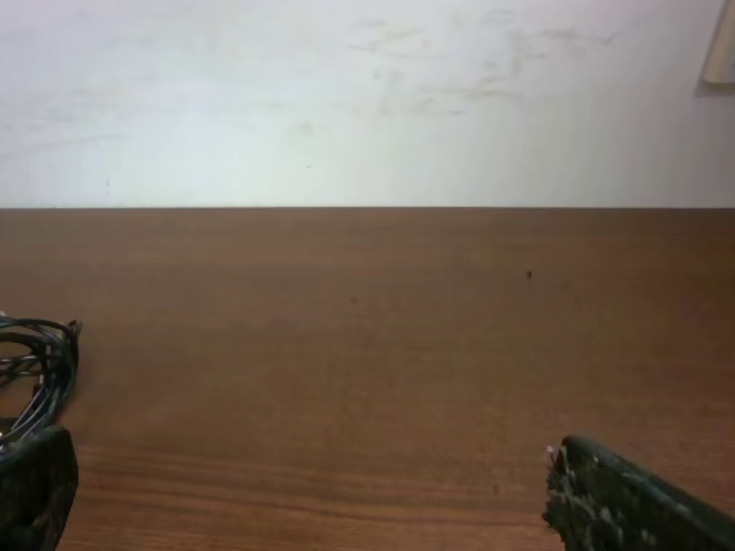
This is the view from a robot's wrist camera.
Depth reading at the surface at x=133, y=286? 18.1 inches
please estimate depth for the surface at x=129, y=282 18.4 inches
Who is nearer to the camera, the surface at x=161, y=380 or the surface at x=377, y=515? The surface at x=377, y=515
